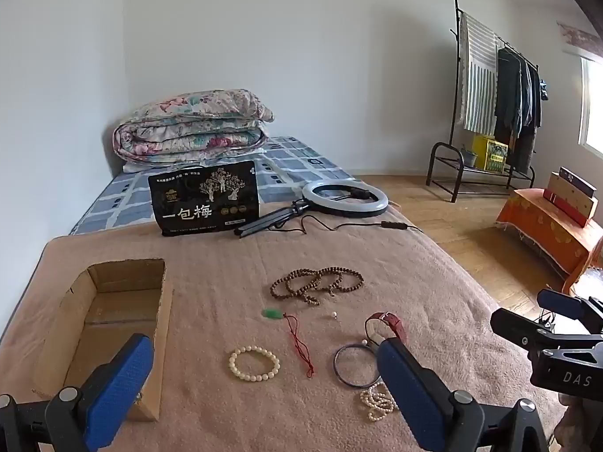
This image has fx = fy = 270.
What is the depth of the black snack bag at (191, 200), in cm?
59.9
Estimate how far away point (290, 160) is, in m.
1.16
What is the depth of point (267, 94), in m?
1.47
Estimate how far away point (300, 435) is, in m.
0.25
